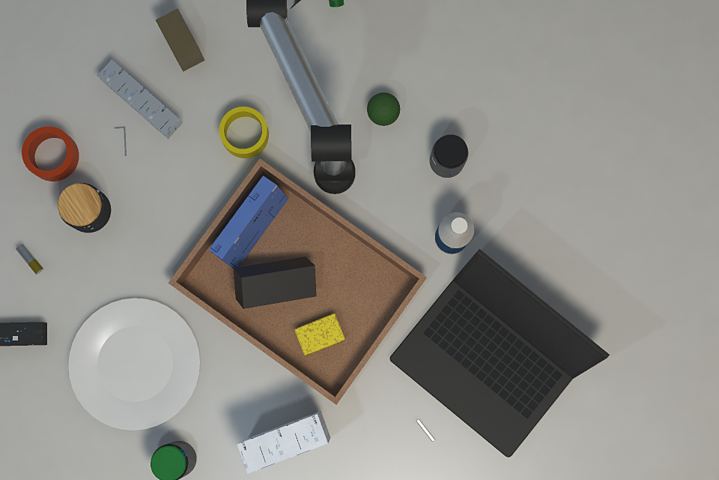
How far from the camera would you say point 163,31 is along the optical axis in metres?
2.354

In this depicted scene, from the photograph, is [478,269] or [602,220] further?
[602,220]

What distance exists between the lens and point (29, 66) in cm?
242.6

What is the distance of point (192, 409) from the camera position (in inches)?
92.35

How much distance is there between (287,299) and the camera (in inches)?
90.60

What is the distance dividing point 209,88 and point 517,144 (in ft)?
2.087

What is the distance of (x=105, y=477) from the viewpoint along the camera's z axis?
2329 millimetres

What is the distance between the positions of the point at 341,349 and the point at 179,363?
0.320 metres

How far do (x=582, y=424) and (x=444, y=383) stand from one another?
0.929ft

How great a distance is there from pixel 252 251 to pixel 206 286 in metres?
0.114

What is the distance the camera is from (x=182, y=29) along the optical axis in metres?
2.354

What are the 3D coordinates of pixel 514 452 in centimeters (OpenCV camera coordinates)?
(30.2, 41.5, 232.8)

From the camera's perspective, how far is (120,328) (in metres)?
2.359

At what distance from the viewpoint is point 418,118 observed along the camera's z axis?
7.929 feet

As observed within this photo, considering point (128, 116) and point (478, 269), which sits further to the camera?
point (128, 116)

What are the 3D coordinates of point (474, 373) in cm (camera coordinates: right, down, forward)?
(22.6, 26.1, 234.3)
